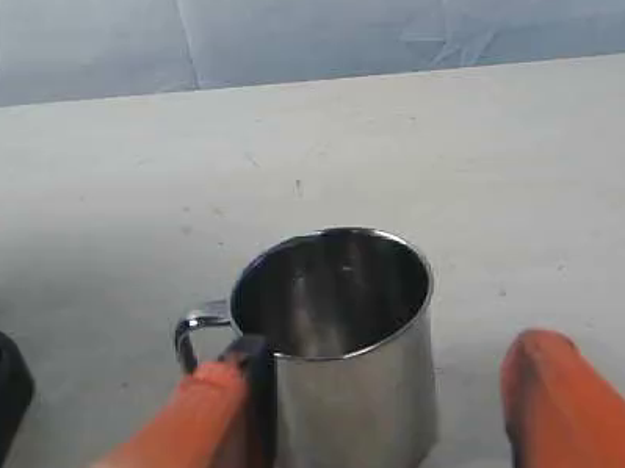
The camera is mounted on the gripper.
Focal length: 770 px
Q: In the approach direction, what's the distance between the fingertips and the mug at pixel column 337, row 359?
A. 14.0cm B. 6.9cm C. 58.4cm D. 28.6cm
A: A
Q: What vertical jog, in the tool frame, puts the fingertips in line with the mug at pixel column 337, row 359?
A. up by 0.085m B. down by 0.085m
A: B
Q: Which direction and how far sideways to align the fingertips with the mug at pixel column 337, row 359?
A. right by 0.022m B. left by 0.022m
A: B
